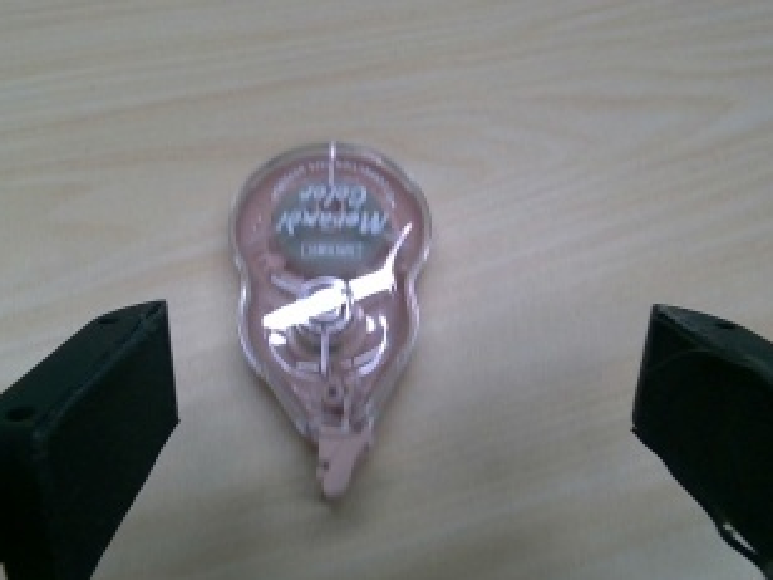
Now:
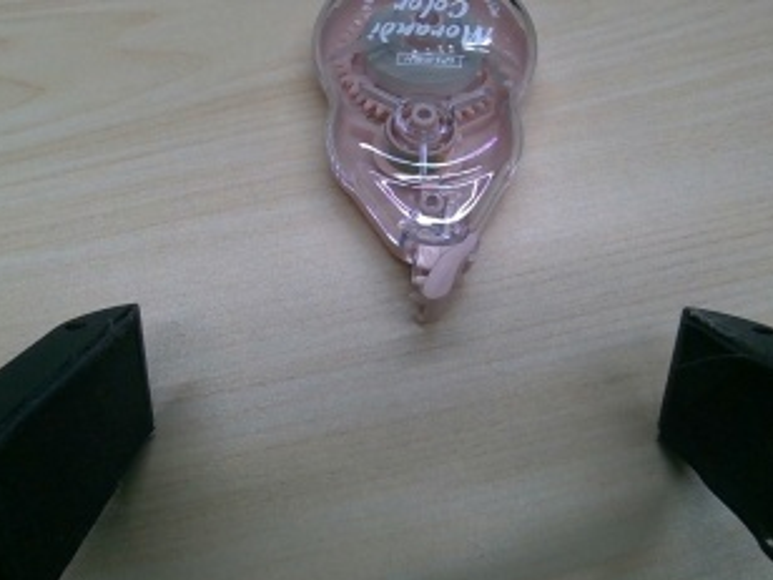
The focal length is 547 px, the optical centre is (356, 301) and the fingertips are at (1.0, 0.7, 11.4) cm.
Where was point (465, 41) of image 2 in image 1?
[364, 228]
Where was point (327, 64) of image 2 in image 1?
[242, 245]
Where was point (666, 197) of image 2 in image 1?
[551, 360]
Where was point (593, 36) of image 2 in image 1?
[486, 199]
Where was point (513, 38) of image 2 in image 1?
[408, 220]
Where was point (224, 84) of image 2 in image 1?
[149, 258]
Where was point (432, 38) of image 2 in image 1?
[334, 227]
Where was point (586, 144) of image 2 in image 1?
[479, 310]
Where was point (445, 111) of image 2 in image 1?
[347, 294]
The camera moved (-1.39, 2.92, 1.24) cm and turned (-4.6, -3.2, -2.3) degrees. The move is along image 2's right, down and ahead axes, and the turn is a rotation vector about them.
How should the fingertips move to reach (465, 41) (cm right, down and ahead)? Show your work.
Match in image 1: (364, 228)
Lens distortion: small
With the camera's turn undone = (364, 228) rotated by (4.6, 3.2, 2.3) degrees = (399, 183)
Disparity in y = 183 - 41 = 142 px
Pixels from centre = 183 - 301 = -118 px
Depth = (focal length · move down - pixels from centre · move ahead) / disparity = (547 · 2.92 - (-118) · 1.24) / 142 = (1597.24 - (-146.32)) / 142 = 1743.56 / 142 = 12.3 cm
Right of the camera = (x - centre x) · depth / focal length = (465 - 356) · 12.3 / 547 = 2.5 cm
Down from the camera = (y - centre y) · depth / focal length = (41 - 301) · 12.3 / 547 = -5.8 cm
From the fingertips = (right, down, depth) - fingertips = (2.5, -5.8, 12.3) - (1.0, 0.7, 11.4) = (1.5, -6.5, 0.9) cm
Between the fingers? no
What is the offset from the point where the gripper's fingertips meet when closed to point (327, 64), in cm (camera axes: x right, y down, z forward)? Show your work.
Match in image 1: (242, 245)
Lens distortion: small
With the camera's turn undone = (242, 245) rotated by (4.6, 3.2, 2.3) degrees = (276, 197)
Disparity in y = 197 - 64 = 133 px
Pixels from centre = 197 - 301 = -104 px
Depth = (focal length · move down - pixels from centre · move ahead) / disparity = (547 · 2.92 - (-104) · 1.24) / 133 = (1597.24 - (-128.96)) / 133 = 1726.2 / 133 = 13.0 cm
Right of the camera = (x - centre x) · depth / focal length = (327 - 356) · 13.0 / 547 = -0.7 cm
Down from the camera = (y - centre y) · depth / focal length = (64 - 301) · 13.0 / 547 = -5.6 cm
From the fingertips = (right, down, depth) - fingertips = (-0.7, -5.6, 13.0) - (1.0, 0.7, 11.4) = (-1.7, -6.3, 1.6) cm
Between the fingers? no
